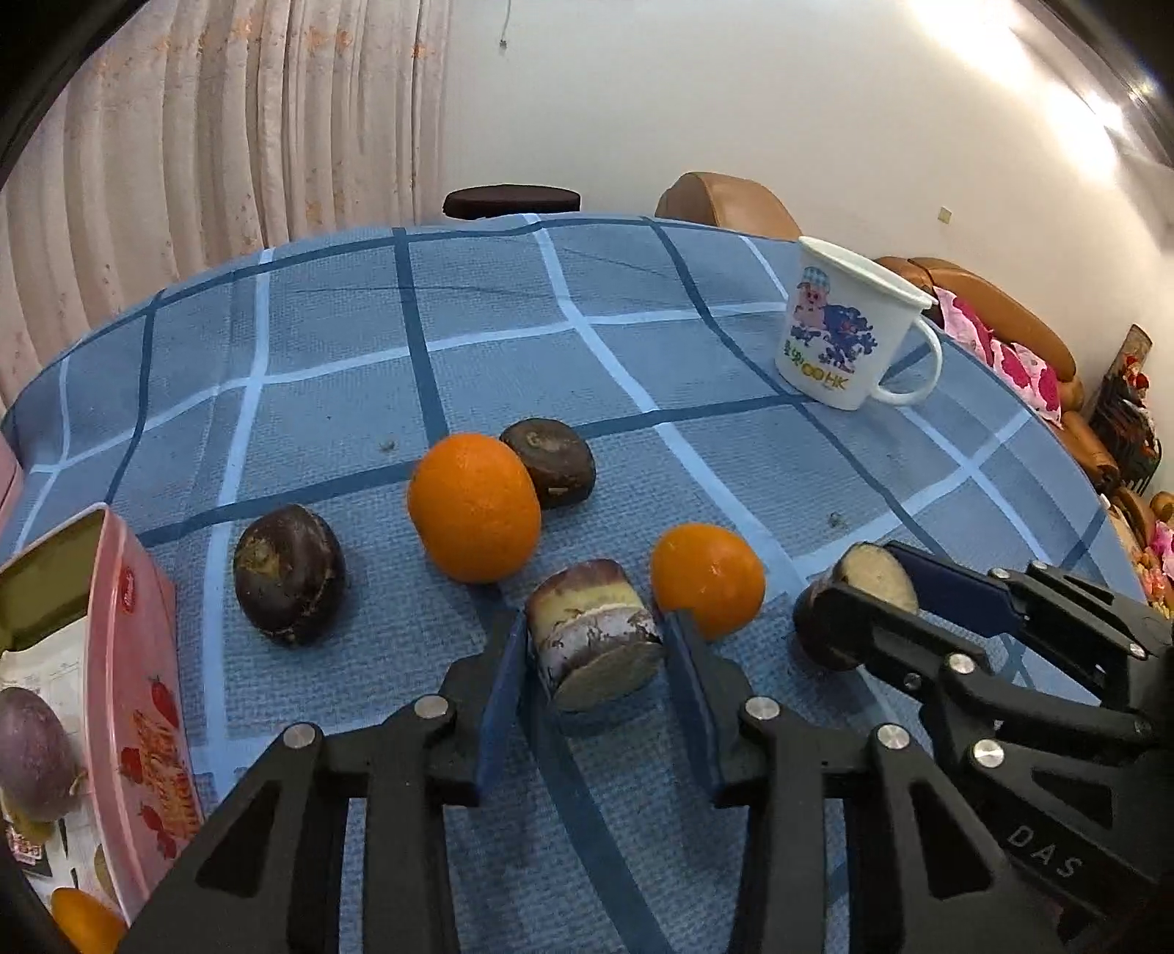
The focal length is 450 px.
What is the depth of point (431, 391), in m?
0.220
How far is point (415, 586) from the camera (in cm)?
14.4
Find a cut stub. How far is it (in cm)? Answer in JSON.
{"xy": [593, 630], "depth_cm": 10.8}
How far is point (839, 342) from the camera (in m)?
0.234
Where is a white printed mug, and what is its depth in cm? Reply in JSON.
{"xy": [850, 310], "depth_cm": 21.7}
